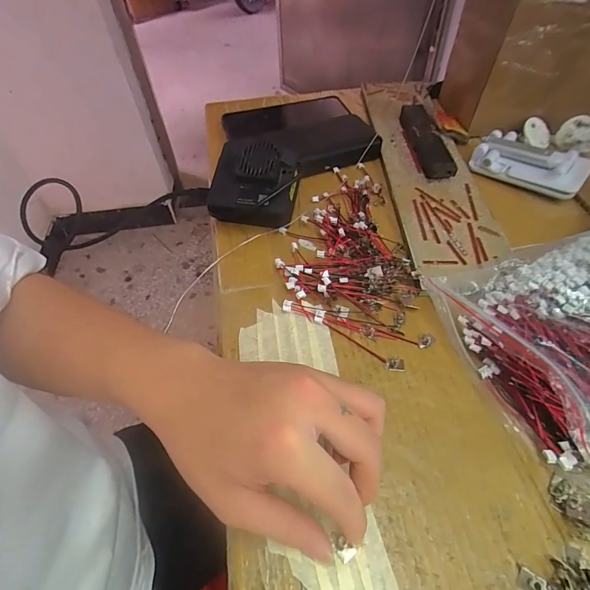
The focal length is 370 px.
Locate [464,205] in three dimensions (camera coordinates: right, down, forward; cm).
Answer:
(17.0, -9.0, 37.2)

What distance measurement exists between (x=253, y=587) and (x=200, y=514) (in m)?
0.526

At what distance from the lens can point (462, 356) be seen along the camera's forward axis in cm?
27.6

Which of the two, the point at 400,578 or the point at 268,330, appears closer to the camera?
the point at 400,578

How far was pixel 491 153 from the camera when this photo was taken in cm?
41.2

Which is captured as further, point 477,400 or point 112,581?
point 112,581

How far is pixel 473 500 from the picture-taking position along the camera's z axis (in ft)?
0.710

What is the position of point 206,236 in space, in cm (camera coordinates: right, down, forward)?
(-36.7, -24.1, 153.7)

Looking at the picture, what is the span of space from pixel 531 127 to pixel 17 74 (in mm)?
1435

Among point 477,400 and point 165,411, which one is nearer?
point 165,411

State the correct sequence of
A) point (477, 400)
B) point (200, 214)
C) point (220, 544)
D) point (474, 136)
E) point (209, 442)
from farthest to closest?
point (200, 214)
point (220, 544)
point (474, 136)
point (477, 400)
point (209, 442)

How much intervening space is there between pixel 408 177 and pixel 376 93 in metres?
0.215

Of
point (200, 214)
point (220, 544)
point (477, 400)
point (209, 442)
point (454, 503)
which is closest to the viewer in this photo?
point (209, 442)

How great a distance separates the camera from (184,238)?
1533mm

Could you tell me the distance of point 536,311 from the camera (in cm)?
26.1

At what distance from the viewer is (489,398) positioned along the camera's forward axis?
25.6 cm

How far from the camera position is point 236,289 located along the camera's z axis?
32.5 cm

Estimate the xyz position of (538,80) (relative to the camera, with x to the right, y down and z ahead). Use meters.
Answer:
(0.278, -0.245, 0.423)

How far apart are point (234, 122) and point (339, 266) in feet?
0.979

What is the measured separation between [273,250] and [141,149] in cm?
125.9

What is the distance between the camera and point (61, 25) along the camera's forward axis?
1.074m

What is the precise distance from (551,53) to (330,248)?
0.324 meters

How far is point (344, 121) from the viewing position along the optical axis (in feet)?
1.522
